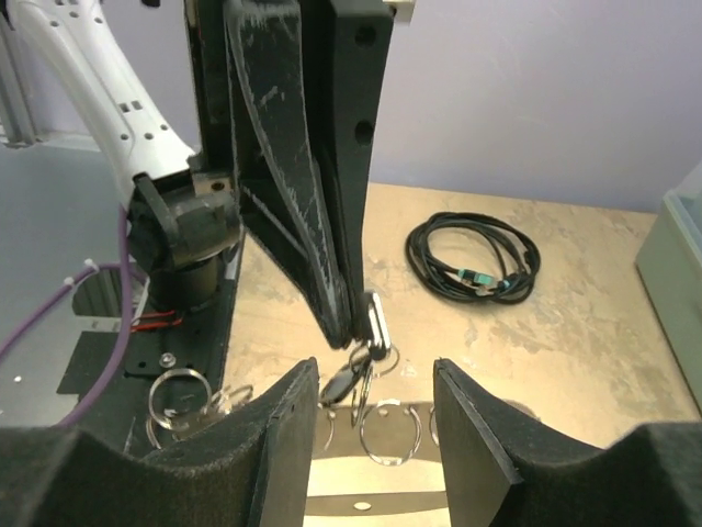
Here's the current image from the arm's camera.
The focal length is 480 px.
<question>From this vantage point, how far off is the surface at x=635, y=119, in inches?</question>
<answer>Maybe 27.7 in.</answer>
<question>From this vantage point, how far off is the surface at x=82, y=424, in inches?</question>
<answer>Maybe 15.5 in.</answer>
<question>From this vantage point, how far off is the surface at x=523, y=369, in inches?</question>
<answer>Maybe 19.7 in.</answer>
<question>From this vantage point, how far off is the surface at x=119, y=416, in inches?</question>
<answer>Maybe 15.8 in.</answer>
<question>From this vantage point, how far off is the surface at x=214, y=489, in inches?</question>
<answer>Maybe 2.2 in.</answer>
